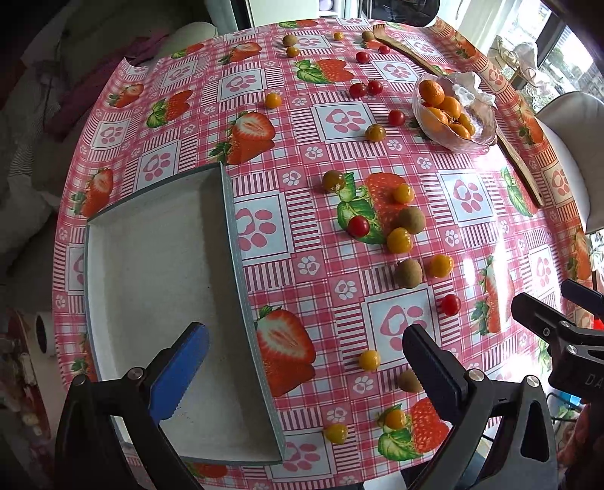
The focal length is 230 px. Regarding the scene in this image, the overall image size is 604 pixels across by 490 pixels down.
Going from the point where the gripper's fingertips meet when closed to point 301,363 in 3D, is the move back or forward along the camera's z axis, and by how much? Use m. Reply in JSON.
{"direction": "forward", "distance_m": 0.070}

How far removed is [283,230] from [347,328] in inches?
4.36

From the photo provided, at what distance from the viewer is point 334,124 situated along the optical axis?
0.820 feet

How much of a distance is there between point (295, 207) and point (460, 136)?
20.5 centimetres

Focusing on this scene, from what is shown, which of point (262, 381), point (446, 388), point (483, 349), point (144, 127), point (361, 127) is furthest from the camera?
point (144, 127)

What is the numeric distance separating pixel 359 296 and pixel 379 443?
0.164 metres

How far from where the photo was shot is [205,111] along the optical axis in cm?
26.7

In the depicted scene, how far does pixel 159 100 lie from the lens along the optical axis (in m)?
0.285

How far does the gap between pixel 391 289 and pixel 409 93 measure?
0.293 metres

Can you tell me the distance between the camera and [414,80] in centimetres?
26.9

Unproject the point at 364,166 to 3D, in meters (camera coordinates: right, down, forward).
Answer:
(0.066, -0.099, 0.236)

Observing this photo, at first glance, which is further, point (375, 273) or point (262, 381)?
point (375, 273)

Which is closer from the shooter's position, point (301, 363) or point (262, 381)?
point (262, 381)

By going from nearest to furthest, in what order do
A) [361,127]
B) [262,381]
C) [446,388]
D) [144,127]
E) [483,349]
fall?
1. [446,388]
2. [262,381]
3. [483,349]
4. [361,127]
5. [144,127]

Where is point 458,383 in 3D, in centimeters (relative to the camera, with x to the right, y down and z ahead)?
(5.3, 4.4, 5.9)

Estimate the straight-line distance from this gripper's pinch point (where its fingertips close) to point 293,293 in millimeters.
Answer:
84

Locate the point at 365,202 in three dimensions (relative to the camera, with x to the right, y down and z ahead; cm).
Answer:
(6.2, -5.6, 22.8)

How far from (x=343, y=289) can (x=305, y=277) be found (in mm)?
37

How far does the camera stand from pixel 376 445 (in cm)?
17.6

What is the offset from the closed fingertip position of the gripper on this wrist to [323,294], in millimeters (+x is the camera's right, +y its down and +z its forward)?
(18, -1, 82)

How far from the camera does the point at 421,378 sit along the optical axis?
84 mm

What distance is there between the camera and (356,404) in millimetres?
189

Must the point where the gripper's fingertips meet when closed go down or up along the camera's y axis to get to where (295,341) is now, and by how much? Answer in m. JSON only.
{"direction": "down", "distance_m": 0.043}

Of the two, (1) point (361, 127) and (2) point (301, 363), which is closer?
(2) point (301, 363)

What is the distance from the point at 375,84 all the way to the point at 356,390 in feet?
1.218

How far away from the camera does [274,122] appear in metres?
0.254

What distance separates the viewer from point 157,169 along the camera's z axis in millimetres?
250
